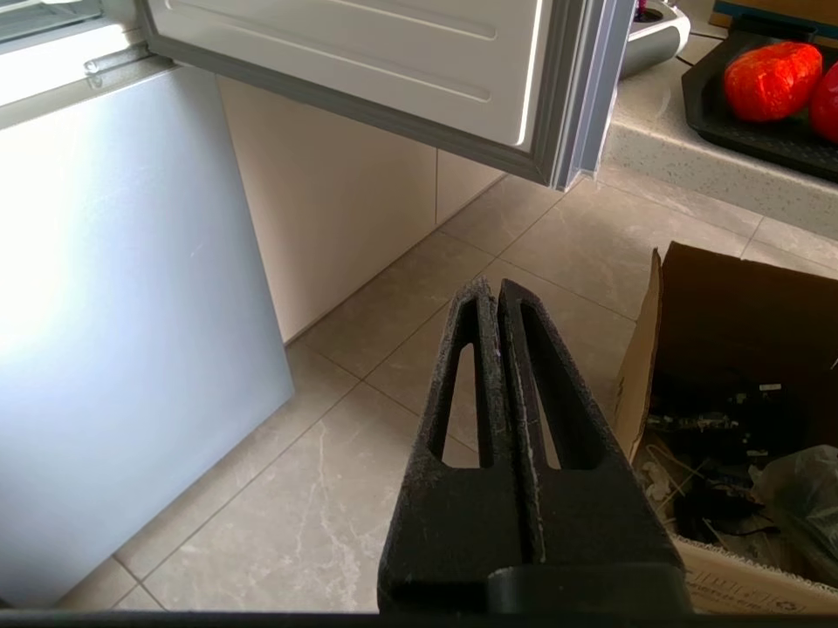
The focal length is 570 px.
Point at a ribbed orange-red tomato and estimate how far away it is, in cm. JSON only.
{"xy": [772, 75], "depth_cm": 50.0}
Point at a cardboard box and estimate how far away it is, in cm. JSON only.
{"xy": [753, 319], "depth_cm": 116.8}
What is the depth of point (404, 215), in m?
1.537
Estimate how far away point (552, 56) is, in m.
0.472
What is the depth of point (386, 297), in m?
1.600
